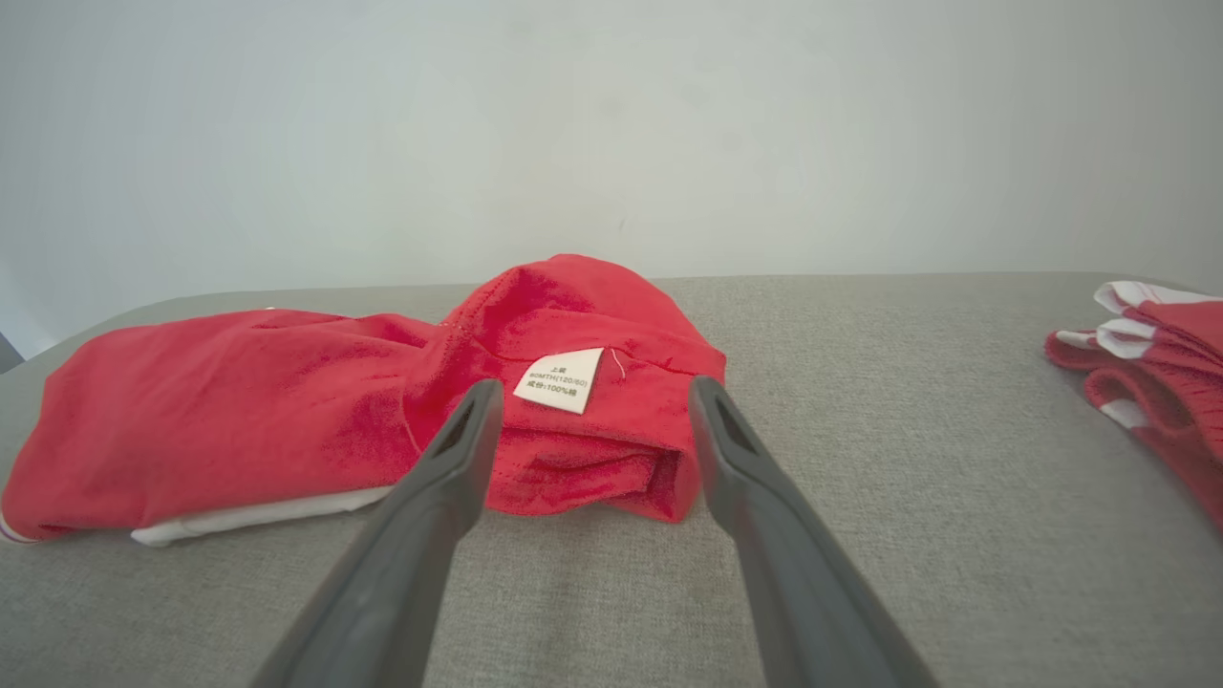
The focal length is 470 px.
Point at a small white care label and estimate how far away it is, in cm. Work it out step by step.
Position in the image: (560, 379)
Endpoints: (532, 365), (593, 383)
Apparent size = √((593 - 532)² + (383 - 365)²) = 64 px
True size ≈ 2.5 cm
Depth = focal length × true size / apparent size = 470 × 2.5 / 64 = 18.4 cm
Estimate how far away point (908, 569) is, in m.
0.161
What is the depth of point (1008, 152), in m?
0.447
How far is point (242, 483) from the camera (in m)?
0.183
